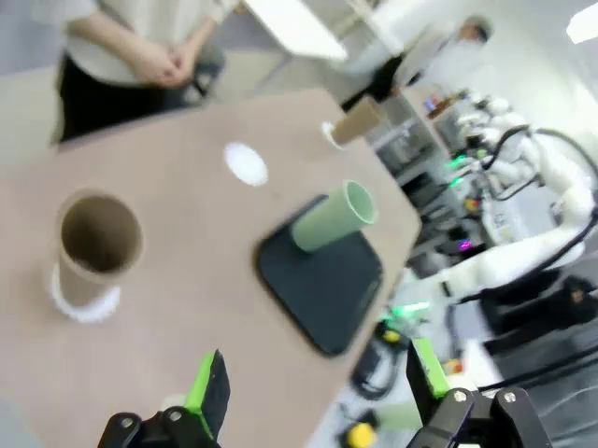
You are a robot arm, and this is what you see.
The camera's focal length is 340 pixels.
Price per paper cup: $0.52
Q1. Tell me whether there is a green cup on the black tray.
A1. Yes, there is.

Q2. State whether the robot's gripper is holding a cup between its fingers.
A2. No, the gripper's fingers are open with no cup between them.

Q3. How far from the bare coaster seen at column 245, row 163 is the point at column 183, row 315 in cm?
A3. Straight line: 34.7 cm.

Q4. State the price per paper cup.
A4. $0.52

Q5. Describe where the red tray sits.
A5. The tray is black, not red, and it sits on the table.

